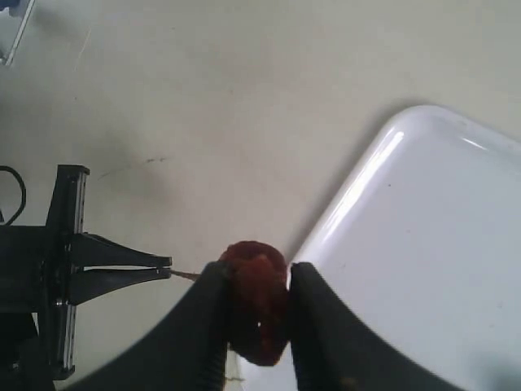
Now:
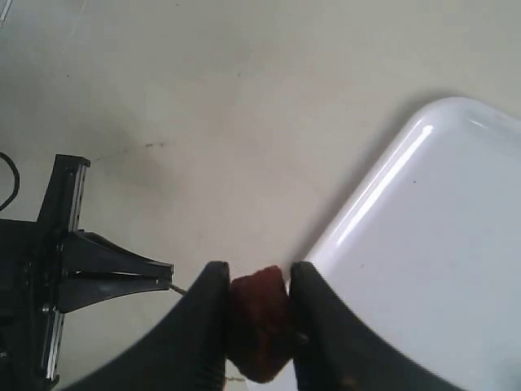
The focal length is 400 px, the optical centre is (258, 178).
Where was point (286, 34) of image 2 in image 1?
[273, 52]
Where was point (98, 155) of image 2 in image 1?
[104, 172]
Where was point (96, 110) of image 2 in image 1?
[100, 128]
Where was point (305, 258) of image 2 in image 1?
[296, 259]
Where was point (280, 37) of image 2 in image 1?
[268, 55]
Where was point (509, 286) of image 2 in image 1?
[475, 278]
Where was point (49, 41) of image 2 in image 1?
[56, 64]
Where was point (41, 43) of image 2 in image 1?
[49, 67]
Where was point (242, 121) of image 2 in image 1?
[235, 134]
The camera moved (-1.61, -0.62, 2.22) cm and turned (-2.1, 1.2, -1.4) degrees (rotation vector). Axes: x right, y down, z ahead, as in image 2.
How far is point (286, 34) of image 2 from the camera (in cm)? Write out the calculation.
In image 1: (273, 52)
Lens distortion: small
Corrected for the turn = (273, 52) rotated by (2.1, -1.2, 1.4) degrees = (268, 36)
Disparity in x = 268 - 286 = -18 px
Pixels from centre = 268 - 258 = 10 px
Depth = (focal length * move right - pixels from centre * move ahead) / disparity = (400 * (-1.61) - 10 * 2.22) / (-18) = (-644 - 22.2) / (-18) = -666.2 / (-18) = 37.0 cm
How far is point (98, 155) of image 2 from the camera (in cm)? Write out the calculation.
In image 1: (104, 172)
Lens distortion: small
Corrected for the turn = (104, 172) rotated by (2.1, -1.2, 1.4) degrees = (94, 153)
Disparity in x = 94 - 98 = -4 px, too small to triangulate
Depth by eye: about 55.3 cm
